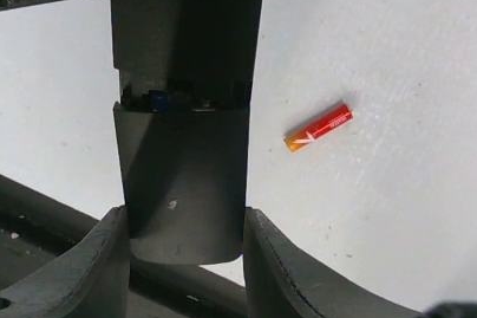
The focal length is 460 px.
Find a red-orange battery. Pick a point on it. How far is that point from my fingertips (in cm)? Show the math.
Where the fingertips would meet: at (187, 218), depth ≈ 14.9 cm
Red-orange battery: at (337, 116), depth ≈ 27.8 cm
Ahead = object depth - fingertip depth = 27.8 - 14.9 = 12.9 cm
Right of the fingertips ≈ 8.9 cm
Down from the fingertips ≈ -4.7 cm
Distance = sqrt(ahead^2 + right^2 + down^2) = sqrt(12.9^2 + 8.9^2 + (-4.7)^2) = 16.4 cm
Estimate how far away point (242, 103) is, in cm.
12.9
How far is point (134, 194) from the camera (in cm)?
14.1
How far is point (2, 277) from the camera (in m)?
0.364
